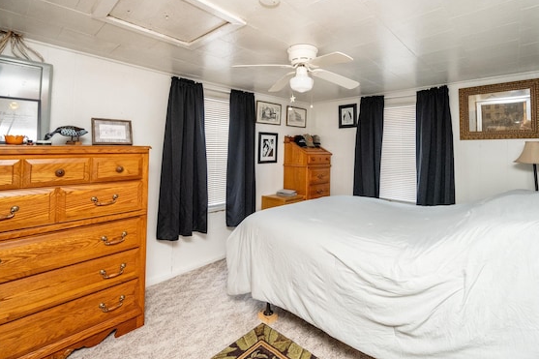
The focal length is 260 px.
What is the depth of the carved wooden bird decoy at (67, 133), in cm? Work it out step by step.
Endpoints: (45, 134), (86, 134)
True span ≈ 31.7 cm
Span in the image = 86 − 45 = 41 px
Depth = focal length × true span ÷ span in the image = 260 × 31.7 ÷ 41 = 201.0 cm
